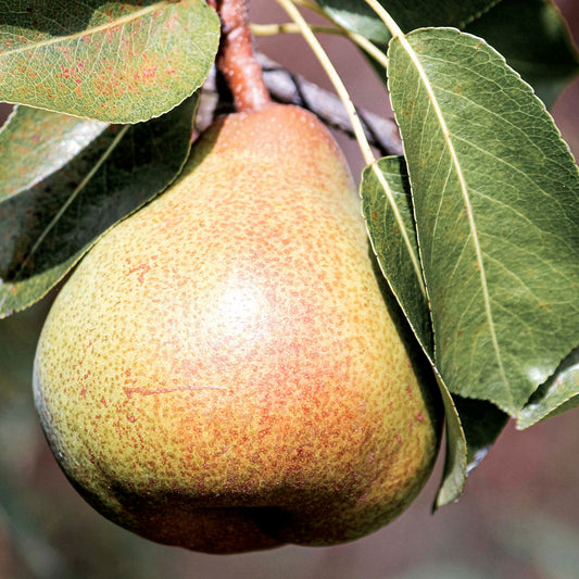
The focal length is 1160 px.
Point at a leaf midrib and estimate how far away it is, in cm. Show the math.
Pixel: (464, 194)
Endpoints: (402, 35), (506, 384)
Size in the image = √((506 − 402)² + (384 − 35)²) = 364 px
Actual size ≈ 7.0 cm
Depth = focal length × actual size / size in the image = 1160 × 7.0 / 364 = 22.3 cm
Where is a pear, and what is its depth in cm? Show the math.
Pixel: (239, 355)
Endpoints: (236, 551), (242, 114)
Size in the image = √((242 − 236)² + (551 − 114)²) = 437 px
Actual size ≈ 8.1 cm
Depth = focal length × actual size / size in the image = 1160 × 8.1 / 437 = 21.5 cm
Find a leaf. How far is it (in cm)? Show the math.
Pixel: (408, 290)
Endpoints: (379, 160), (457, 495)
Size in the image = √((457 − 379)² + (495 − 160)²) = 344 px
Actual size ≈ 6.6 cm
Depth = focal length × actual size / size in the image = 1160 × 6.6 / 344 = 22.3 cm
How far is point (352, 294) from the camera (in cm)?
21.6
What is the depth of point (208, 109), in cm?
26.8
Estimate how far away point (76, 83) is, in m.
0.215
